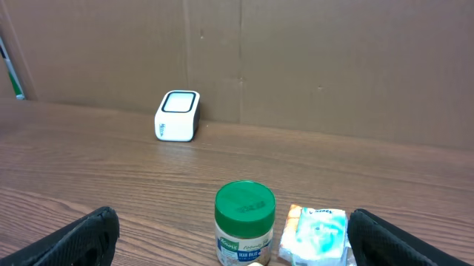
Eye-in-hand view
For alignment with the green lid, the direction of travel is right.
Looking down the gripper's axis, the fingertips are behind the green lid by 5.0 inches.
